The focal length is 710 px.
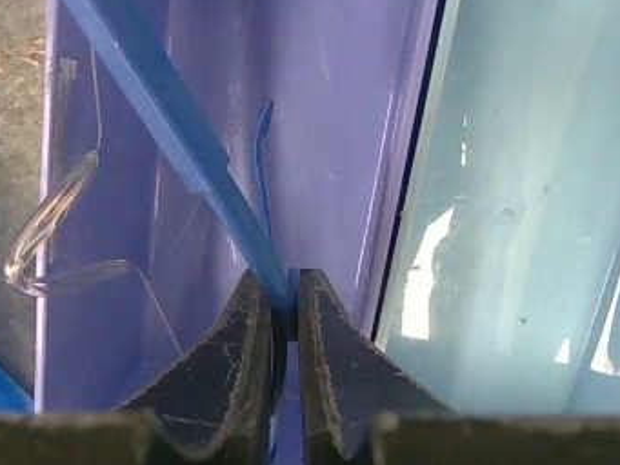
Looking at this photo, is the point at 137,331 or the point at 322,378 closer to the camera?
the point at 322,378

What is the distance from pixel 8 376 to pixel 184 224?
92 mm

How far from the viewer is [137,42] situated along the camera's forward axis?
9.0cm

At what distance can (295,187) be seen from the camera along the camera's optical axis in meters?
0.21

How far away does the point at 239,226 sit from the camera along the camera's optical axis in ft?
0.36

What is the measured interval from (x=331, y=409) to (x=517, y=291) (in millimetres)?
154

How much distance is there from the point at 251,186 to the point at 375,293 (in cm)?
7.6

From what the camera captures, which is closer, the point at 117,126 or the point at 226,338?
the point at 226,338

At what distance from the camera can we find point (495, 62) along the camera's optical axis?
0.633ft

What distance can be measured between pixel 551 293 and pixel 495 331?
0.068 ft

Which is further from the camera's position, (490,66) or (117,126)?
(490,66)

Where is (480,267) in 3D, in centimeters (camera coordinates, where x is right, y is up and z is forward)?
(5.1, -1.0, 21.5)

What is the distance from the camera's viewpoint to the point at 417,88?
13.1cm

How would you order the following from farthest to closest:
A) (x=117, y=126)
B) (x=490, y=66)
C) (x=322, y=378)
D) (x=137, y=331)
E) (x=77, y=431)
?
(x=137, y=331) → (x=490, y=66) → (x=117, y=126) → (x=322, y=378) → (x=77, y=431)

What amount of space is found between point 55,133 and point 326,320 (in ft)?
0.24

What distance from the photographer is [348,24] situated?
19.3 centimetres

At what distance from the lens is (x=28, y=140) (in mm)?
221

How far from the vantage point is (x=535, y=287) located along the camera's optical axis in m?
0.22

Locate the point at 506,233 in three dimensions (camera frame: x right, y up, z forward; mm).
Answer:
(58, 0, 211)

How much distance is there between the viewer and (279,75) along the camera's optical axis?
201 mm

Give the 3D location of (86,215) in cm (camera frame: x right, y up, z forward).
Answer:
(-5.3, 0.4, 16.6)

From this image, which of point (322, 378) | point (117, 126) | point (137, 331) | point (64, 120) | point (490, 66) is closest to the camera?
point (322, 378)

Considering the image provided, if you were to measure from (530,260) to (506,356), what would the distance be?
0.03 metres
